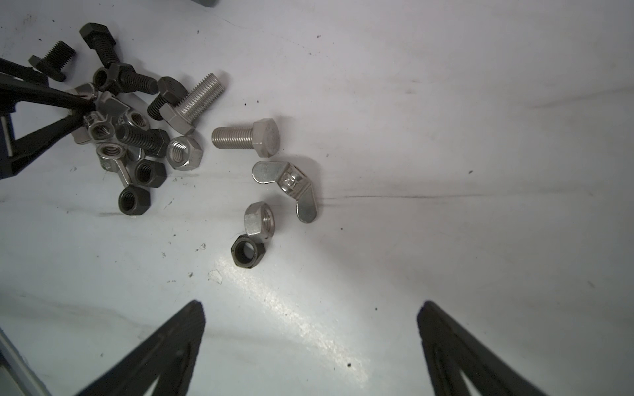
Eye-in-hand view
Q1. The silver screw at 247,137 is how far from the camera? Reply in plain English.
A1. In this image, the depth of the silver screw at 247,137 is roughly 15.6 cm.

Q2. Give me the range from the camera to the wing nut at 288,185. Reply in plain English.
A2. The wing nut at 288,185 is at a depth of 14.9 cm.

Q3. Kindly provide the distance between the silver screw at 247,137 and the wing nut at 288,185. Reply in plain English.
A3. distance from the silver screw at 247,137 to the wing nut at 288,185 is roughly 4.4 cm

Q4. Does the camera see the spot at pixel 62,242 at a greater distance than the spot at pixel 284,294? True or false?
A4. True.

